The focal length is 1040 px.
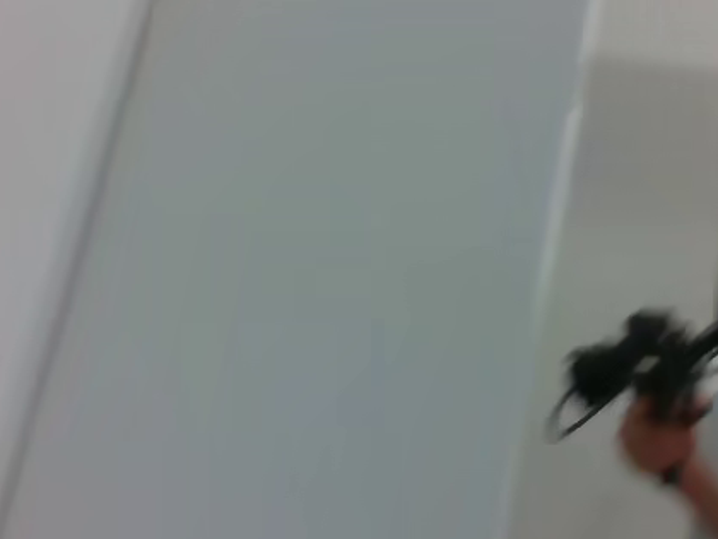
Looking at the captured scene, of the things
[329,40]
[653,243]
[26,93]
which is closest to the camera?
[26,93]

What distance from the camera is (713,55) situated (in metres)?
2.06

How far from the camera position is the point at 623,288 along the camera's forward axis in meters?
1.98

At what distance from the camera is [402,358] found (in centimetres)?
84.0

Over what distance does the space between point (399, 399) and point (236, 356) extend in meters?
0.14

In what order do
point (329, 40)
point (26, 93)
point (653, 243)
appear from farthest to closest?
point (653, 243)
point (329, 40)
point (26, 93)

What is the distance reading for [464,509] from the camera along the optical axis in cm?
80.2

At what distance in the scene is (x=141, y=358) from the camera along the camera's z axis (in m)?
0.86

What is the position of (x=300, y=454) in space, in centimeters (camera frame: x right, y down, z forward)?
(-4.7, 14.7, 82.4)

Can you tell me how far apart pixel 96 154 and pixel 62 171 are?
0.06m

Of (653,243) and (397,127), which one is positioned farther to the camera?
(653,243)

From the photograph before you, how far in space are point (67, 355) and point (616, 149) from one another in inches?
56.15

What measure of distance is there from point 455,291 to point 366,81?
8.13 inches

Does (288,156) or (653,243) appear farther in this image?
(653,243)

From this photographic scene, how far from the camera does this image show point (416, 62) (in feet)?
3.00

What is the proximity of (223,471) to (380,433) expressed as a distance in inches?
5.05

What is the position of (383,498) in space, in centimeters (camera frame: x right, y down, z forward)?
(1.9, 17.9, 80.9)

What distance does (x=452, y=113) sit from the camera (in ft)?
2.95

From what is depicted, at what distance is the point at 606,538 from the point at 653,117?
2.671 ft

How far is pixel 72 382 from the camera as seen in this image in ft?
2.81

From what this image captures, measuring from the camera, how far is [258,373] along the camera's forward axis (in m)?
0.85

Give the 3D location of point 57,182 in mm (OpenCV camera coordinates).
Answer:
(-243, -70, 848)

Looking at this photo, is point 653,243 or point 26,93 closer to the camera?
point 26,93
